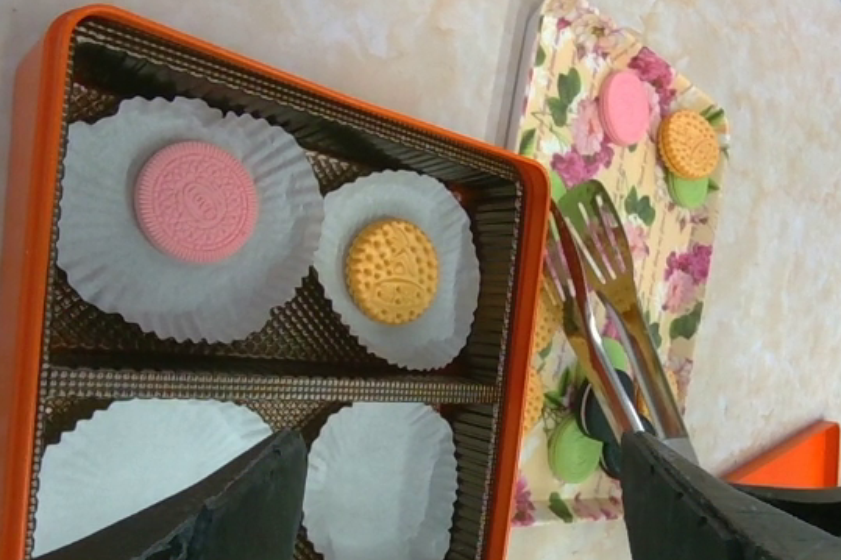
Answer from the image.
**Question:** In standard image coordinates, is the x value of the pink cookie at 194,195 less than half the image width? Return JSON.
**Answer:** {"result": "yes"}

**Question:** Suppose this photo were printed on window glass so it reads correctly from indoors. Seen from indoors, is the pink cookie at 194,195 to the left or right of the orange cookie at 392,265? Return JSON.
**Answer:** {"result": "left"}

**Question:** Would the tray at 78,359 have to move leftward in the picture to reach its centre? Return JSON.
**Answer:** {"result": "no"}

